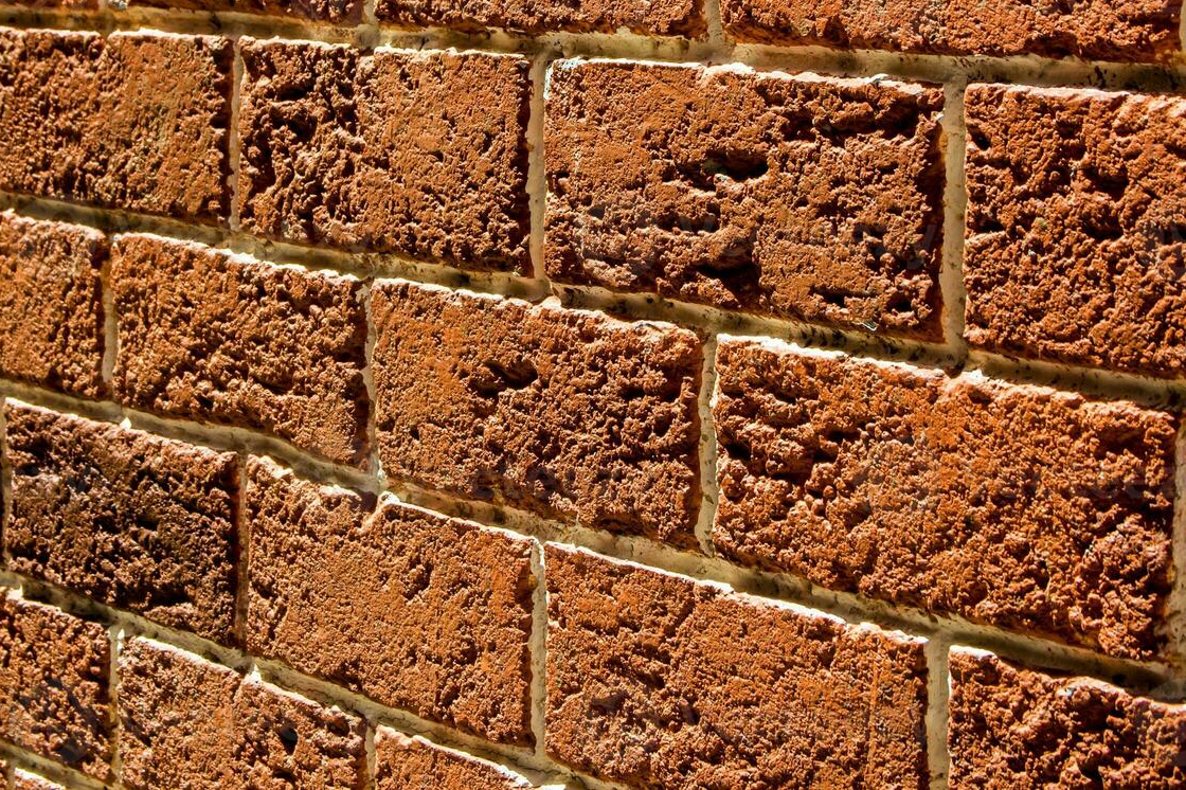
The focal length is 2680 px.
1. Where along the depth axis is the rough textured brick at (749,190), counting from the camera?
Somewhere near 89.3 cm.
